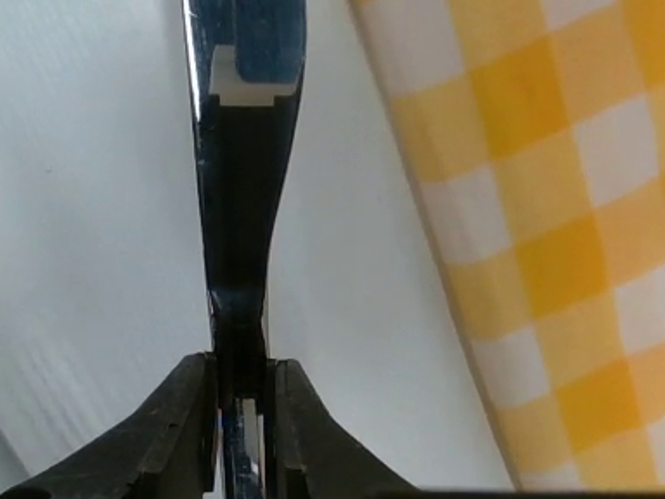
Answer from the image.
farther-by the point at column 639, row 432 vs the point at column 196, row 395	11.6 cm
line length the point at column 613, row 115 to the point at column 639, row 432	10.5 cm
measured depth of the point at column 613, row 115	20.3 cm
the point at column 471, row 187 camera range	19.5 cm
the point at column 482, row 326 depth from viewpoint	21.1 cm
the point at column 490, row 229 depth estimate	20.0 cm
